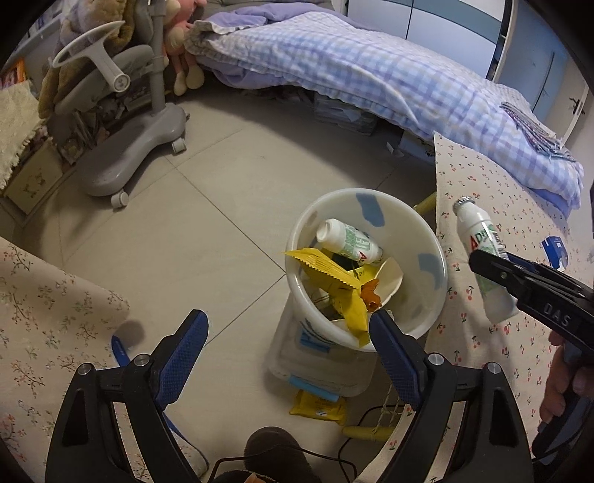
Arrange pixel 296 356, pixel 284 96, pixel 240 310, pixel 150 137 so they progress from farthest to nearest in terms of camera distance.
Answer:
pixel 284 96 > pixel 150 137 > pixel 240 310 > pixel 296 356

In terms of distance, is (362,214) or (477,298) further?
(362,214)

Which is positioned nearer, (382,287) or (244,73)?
(382,287)

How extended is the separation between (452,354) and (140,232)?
0.77 metres

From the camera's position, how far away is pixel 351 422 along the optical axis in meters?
0.37

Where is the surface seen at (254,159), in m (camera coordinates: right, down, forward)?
(-0.125, -0.314, 0.739)

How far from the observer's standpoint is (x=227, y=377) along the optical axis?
0.42 m

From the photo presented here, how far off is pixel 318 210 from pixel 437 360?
209 mm

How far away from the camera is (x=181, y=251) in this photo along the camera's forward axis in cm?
56.3

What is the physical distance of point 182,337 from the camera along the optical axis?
82 mm

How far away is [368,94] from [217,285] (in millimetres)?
637

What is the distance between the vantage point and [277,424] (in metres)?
0.37

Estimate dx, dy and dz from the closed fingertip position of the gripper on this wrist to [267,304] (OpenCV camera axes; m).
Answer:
(-0.054, 0.086, 0.374)

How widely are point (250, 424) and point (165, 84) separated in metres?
1.65

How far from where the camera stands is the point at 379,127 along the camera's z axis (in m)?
0.88

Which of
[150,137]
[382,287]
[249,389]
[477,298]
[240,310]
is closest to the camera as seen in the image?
[477,298]

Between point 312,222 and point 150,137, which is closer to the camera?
point 312,222

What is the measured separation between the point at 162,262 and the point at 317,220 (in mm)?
474

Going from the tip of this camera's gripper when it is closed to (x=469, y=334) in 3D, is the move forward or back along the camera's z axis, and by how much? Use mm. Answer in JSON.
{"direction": "forward", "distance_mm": 41}

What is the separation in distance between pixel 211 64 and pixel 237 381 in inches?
51.88

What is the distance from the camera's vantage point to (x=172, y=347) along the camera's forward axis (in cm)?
7.5

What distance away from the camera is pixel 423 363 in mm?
66

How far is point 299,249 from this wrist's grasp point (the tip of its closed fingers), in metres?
0.09

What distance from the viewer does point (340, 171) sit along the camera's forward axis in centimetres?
72.2

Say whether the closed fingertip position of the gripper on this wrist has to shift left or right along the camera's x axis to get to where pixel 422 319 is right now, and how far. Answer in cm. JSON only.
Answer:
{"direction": "right", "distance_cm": 13.7}

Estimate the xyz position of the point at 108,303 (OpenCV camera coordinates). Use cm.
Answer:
(-33.7, 9.6, 31.3)

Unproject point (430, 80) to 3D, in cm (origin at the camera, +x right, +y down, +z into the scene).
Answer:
(34.8, -42.7, 36.9)
